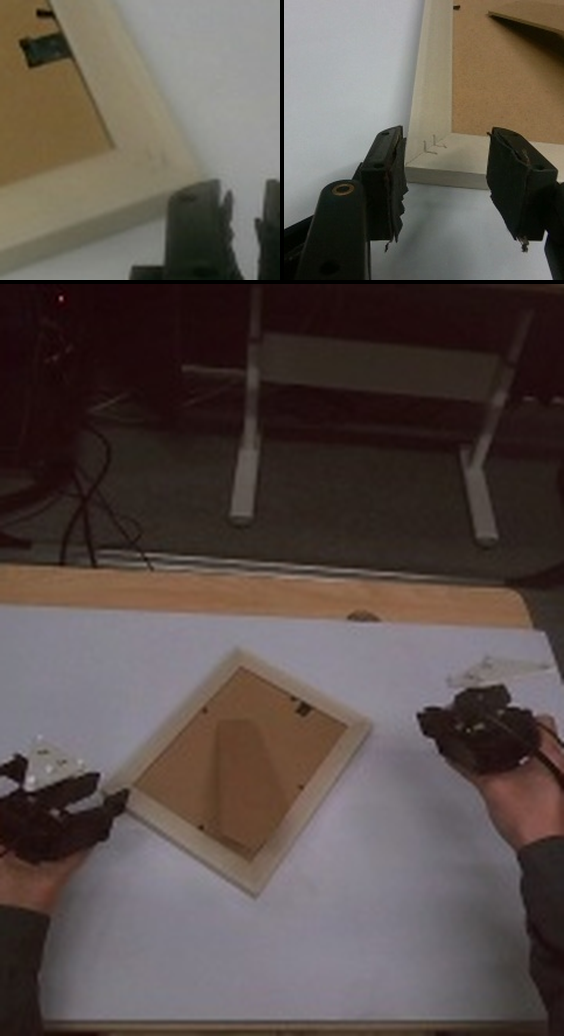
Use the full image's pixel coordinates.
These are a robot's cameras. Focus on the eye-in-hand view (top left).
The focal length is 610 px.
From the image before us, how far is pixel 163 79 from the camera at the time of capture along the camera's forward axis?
25.9 cm

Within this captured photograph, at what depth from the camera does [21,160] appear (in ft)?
0.719

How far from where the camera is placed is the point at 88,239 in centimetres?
21.3

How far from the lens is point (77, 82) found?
0.239 m

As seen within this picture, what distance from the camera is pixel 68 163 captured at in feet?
0.712

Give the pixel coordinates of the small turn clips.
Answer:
(40,49)

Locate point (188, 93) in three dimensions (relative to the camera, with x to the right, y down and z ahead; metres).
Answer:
(0.021, -0.019, 0.255)

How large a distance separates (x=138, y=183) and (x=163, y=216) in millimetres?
18

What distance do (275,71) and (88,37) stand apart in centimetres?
8.0

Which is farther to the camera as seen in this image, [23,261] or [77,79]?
[77,79]

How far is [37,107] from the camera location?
0.762ft

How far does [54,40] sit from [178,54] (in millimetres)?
53

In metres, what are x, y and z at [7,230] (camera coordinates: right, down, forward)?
(-0.043, 0.030, 0.201)

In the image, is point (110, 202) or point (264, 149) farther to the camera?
point (264, 149)

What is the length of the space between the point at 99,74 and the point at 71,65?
0.041ft

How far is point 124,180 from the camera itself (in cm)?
21.2

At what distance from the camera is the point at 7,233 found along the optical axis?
0.659 feet
